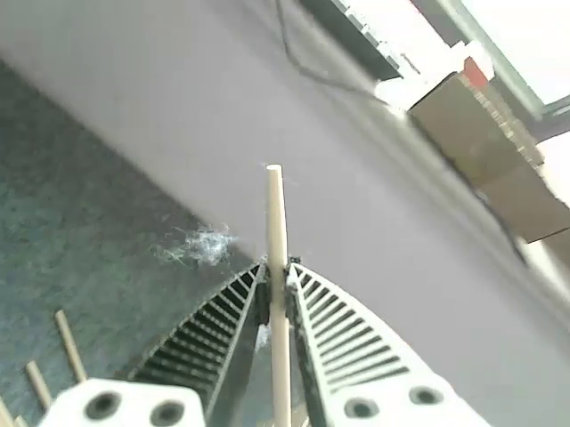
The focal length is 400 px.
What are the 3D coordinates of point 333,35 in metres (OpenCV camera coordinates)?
(0.041, -0.151, 0.339)

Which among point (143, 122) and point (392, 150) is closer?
point (392, 150)

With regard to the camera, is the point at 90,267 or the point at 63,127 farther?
the point at 63,127

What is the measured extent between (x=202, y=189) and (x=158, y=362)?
0.42 m

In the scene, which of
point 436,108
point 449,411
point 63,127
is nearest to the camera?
point 449,411

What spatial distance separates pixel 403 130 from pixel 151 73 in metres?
0.26

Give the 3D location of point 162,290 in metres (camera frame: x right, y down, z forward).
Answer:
(-0.131, 0.082, 0.433)

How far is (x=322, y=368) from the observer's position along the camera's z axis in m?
0.09

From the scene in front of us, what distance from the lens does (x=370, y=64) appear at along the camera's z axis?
0.35m

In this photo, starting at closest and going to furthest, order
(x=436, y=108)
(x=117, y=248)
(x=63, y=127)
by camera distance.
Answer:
(x=436, y=108) < (x=117, y=248) < (x=63, y=127)

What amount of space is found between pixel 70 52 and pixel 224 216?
248 millimetres

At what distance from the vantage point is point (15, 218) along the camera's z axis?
14.75 inches

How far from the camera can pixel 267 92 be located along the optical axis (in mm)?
400

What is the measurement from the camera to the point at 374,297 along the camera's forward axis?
0.54 m

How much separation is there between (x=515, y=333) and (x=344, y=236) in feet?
0.82

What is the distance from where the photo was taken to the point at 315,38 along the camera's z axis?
0.33 meters

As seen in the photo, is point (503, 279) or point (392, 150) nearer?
point (392, 150)

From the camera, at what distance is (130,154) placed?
0.49 metres

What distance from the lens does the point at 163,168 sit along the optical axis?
1.621 ft

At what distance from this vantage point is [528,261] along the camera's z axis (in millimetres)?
410

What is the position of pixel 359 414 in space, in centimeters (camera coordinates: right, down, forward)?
(1.4, 3.7, 7.4)

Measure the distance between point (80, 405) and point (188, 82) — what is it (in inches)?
15.43

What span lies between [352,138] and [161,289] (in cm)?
25.6
